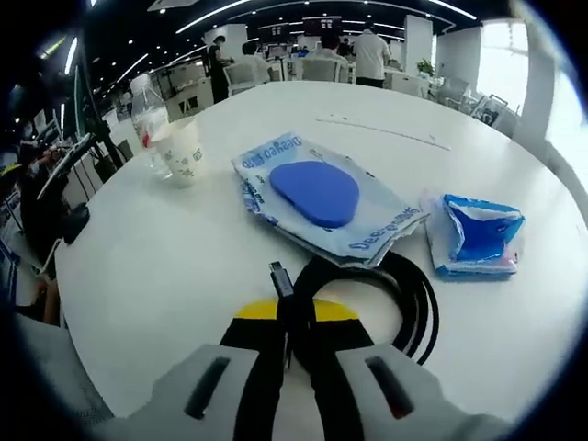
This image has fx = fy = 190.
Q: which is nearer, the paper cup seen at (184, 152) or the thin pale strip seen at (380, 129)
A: the paper cup
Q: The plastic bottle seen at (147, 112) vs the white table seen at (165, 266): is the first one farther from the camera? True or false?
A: true
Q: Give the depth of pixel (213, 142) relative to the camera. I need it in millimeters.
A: 331 millimeters
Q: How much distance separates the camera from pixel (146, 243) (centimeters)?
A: 17.5 centimeters
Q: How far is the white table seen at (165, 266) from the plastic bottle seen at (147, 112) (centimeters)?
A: 21.6 centimeters
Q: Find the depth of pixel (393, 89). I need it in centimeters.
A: 201.4 centimeters
